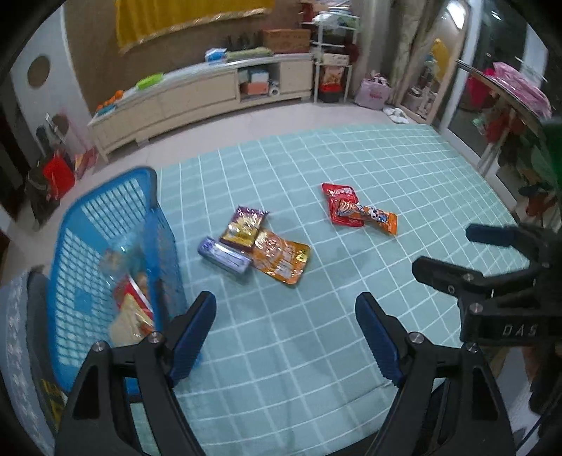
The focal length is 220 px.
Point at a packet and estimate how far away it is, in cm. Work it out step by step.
Pixel: (280, 259)
Edges: (254, 246), (303, 267)
Span in pixels = √((303 − 254)² + (267 − 246)²) = 53 px
Real span ≈ 7.7 cm
Depth = focal length × real span ÷ span in pixels = 220 × 7.7 ÷ 53 = 32.0 cm
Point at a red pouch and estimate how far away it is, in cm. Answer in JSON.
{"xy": [334, 193], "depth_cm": 36.0}
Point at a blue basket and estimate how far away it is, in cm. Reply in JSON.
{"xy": [129, 189], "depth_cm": 23.6}
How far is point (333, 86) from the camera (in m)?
1.362
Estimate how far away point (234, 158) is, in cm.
42.2
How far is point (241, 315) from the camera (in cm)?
26.2
